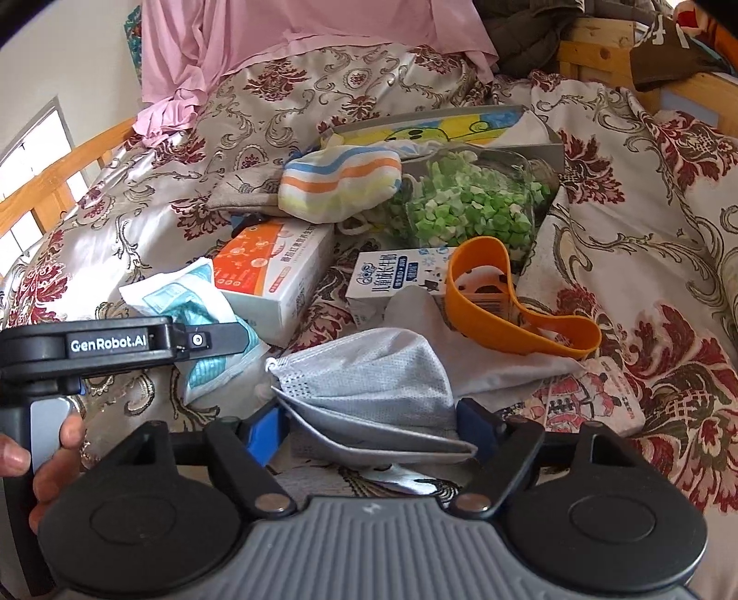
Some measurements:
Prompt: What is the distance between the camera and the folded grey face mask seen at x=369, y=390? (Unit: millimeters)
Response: Approximately 132 mm

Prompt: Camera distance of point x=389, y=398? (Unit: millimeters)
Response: Approximately 129 mm

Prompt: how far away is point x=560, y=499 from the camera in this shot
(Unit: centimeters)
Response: Approximately 5 cm

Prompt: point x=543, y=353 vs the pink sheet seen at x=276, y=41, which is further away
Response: The pink sheet seen at x=276, y=41

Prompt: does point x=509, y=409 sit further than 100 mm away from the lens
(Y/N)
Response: Y

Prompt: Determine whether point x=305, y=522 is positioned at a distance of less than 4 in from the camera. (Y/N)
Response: Y

